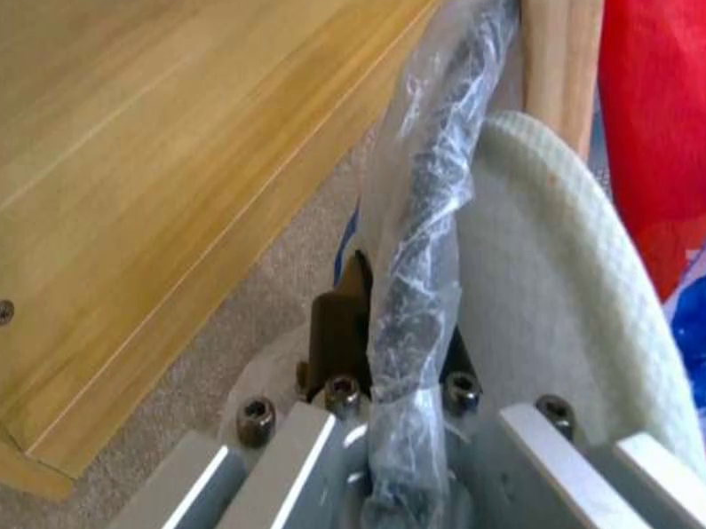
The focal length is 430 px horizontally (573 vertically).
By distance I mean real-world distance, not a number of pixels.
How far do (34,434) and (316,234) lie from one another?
0.28 m

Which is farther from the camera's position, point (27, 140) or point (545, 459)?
point (27, 140)

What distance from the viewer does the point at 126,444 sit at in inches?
13.27

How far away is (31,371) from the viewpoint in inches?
10.16

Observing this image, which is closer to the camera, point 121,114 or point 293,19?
point 121,114

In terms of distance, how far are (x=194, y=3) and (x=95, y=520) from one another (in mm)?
349

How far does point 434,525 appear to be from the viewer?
90 mm

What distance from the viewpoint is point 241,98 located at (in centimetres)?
37.7

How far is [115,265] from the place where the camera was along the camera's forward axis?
29.6 centimetres

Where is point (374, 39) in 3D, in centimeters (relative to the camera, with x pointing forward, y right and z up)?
(44.7, 2.1, 17.2)

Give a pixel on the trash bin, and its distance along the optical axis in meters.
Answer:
(426, 231), 0.107 meters

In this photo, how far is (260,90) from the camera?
38.7 cm

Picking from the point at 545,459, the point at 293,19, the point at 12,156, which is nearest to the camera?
the point at 545,459

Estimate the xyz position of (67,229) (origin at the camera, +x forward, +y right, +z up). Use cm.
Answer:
(29.8, -20.5, 1.9)

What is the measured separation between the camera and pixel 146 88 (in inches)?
14.08

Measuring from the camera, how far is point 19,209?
0.29 m

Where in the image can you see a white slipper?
(566, 287)

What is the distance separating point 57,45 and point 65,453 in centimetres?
25.1

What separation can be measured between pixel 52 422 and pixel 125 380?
58 mm
